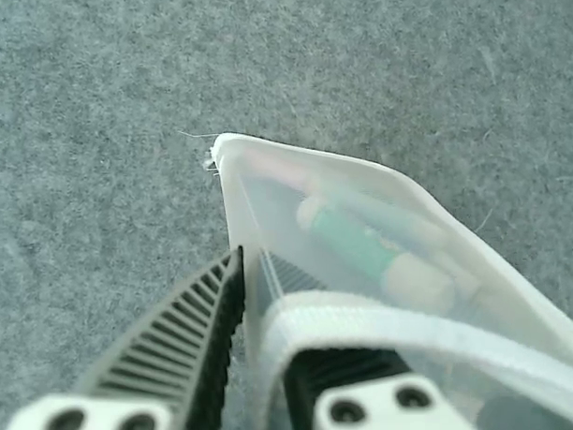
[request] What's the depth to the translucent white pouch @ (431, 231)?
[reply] 0.271 m
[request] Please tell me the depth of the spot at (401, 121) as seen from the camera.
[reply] 0.269 m
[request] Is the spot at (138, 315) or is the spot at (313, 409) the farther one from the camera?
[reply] the spot at (138, 315)
